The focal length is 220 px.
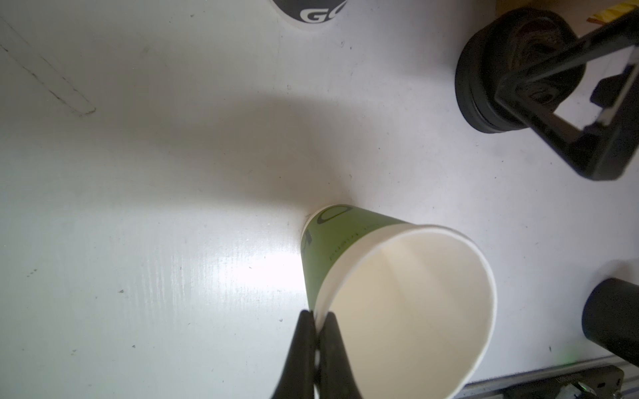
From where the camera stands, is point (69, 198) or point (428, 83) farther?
point (428, 83)

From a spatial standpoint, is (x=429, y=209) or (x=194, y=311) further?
(x=429, y=209)

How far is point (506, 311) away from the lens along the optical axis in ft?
0.849

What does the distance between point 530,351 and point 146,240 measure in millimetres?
436

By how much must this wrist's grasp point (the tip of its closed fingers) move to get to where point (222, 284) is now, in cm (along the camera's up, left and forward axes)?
(-1.4, 8.0, 9.1)

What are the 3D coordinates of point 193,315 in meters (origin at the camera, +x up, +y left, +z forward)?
(-0.089, 0.103, 0.184)

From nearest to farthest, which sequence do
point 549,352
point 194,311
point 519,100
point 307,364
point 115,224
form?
point 307,364 < point 519,100 < point 115,224 < point 194,311 < point 549,352

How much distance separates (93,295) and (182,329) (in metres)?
0.067

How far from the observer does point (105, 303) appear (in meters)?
0.168

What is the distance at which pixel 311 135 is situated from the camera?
0.598ft

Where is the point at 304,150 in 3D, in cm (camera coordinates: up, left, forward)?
(3.8, 1.2, 18.3)

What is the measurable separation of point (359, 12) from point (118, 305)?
0.284 m

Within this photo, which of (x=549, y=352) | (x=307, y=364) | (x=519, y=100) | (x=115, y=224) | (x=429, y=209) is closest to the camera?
(x=307, y=364)

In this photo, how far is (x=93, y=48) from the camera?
5.71 inches

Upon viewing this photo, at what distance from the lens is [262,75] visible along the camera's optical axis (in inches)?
6.63

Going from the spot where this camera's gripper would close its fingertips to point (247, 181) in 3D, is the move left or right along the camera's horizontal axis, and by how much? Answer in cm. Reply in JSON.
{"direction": "left", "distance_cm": 5.6}

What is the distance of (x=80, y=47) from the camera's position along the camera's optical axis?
14.4 centimetres

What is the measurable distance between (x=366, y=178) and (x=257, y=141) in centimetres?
9.6

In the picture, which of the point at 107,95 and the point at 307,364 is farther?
the point at 107,95

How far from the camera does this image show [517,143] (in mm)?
227

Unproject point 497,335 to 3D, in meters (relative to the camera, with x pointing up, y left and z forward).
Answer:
(-0.150, -0.210, 0.262)

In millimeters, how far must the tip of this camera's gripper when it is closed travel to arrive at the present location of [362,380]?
47

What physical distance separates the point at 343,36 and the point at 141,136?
16.6 centimetres

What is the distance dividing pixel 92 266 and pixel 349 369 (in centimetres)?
20.1

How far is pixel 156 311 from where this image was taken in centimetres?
17.7

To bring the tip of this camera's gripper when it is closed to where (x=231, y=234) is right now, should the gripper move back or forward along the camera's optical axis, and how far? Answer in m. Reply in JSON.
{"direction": "forward", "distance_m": 0.086}

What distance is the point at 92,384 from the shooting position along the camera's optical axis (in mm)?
175
